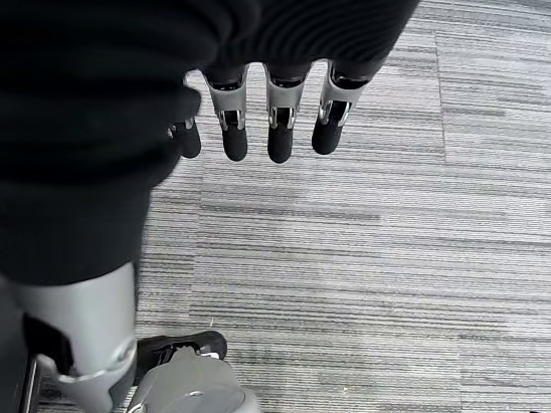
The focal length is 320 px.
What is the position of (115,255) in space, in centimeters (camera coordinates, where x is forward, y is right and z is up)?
(6.0, -3.1, -1.0)

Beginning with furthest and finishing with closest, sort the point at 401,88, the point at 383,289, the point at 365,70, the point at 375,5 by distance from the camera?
the point at 401,88 > the point at 383,289 > the point at 365,70 > the point at 375,5

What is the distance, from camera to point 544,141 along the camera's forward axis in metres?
0.64

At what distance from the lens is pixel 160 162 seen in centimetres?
6.0

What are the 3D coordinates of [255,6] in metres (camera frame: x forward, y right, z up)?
(0.067, -0.004, 0.040)

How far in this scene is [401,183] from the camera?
23.24 inches

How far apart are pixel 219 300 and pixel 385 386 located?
30.2cm

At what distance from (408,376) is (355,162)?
37.1 cm

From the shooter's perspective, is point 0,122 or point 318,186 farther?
point 318,186

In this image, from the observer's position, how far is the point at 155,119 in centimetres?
5.5

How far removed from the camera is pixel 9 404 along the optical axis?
214 mm

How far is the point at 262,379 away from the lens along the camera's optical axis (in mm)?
491

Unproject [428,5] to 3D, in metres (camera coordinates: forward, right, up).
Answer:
(0.698, 0.308, 0.405)

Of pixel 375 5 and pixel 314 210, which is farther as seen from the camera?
pixel 314 210

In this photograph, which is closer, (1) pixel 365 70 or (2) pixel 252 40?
(2) pixel 252 40

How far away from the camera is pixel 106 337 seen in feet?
0.21

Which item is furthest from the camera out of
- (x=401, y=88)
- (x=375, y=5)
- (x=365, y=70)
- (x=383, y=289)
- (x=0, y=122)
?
(x=401, y=88)

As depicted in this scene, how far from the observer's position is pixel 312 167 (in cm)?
58.3

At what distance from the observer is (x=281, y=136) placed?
0.19 m

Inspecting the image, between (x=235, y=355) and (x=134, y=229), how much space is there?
0.49 meters

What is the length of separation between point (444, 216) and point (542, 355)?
10.79 inches

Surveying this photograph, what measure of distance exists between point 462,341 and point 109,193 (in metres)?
0.62

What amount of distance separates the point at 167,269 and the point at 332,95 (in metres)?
0.46
